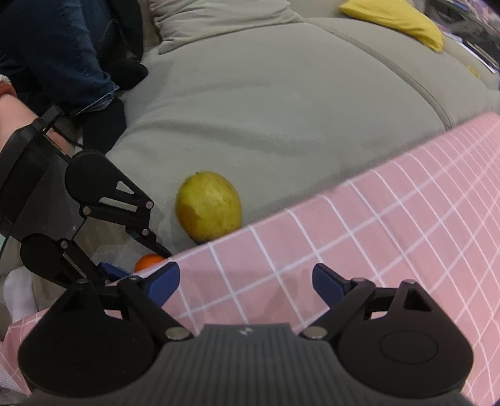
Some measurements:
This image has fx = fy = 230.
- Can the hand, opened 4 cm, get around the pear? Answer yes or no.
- No
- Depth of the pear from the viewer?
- About 20.3 cm
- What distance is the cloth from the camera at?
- About 20.6 cm
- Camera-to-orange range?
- About 20.4 cm
